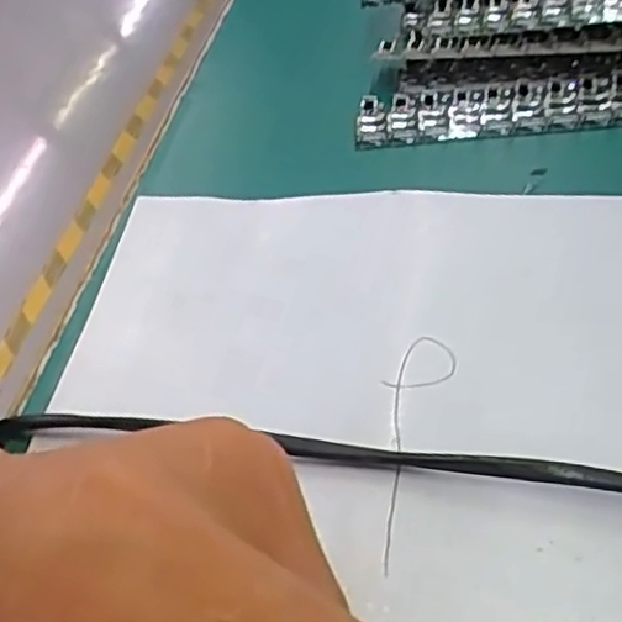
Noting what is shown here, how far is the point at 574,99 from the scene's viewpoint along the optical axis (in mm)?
293

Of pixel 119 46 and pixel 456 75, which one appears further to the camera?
pixel 119 46

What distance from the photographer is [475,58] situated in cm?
31.0

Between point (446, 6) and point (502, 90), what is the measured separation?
54 millimetres

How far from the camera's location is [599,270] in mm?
276

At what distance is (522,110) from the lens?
0.968ft

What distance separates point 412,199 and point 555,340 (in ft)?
0.257

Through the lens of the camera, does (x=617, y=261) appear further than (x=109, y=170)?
No

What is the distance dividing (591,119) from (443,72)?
0.057 m

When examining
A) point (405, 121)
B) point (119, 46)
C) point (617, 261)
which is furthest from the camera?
point (119, 46)

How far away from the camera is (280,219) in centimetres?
28.3

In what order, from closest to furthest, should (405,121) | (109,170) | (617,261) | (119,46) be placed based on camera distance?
(617,261) → (405,121) → (109,170) → (119,46)

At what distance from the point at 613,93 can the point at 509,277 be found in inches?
3.01

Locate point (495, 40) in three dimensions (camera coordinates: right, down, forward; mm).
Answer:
(70, -102, 315)

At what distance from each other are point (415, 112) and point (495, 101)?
2.9 cm

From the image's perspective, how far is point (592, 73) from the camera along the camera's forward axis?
29.8cm

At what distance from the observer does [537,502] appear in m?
0.186

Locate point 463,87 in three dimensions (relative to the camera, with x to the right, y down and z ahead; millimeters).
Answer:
(56, -82, 306)

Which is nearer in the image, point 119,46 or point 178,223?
point 178,223

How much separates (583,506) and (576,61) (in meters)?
0.181

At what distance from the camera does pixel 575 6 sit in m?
0.313

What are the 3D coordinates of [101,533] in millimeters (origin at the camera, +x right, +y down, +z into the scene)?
(-24, 25, 94)

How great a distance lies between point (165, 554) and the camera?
9.4 cm
